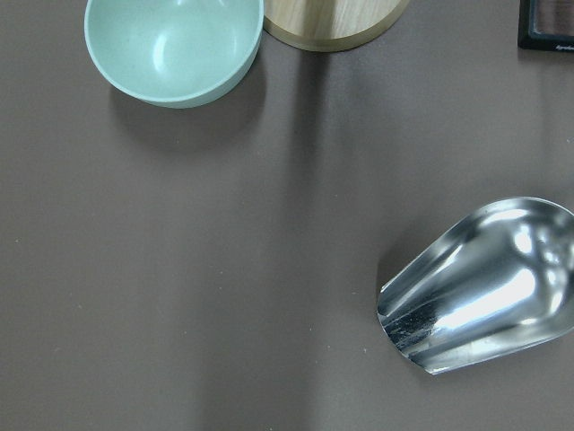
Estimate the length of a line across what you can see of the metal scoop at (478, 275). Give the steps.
Real span ≈ 9.9 cm
Endpoints: (462, 219), (502, 355)
Apparent span = √((502 - 462)² + (355 - 219)²) = 142 px
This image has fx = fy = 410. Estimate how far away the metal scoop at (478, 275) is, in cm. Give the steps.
Depth = focal length × real span / apparent span = 410 × 9.9 / 142 = 28.6 cm
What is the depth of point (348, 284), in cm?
32.3
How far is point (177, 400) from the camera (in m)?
0.32
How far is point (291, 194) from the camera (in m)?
0.34
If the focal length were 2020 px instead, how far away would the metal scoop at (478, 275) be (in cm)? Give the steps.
Depth = focal length × real span / apparent span = 2020 × 9.9 / 142 = 140.8 cm
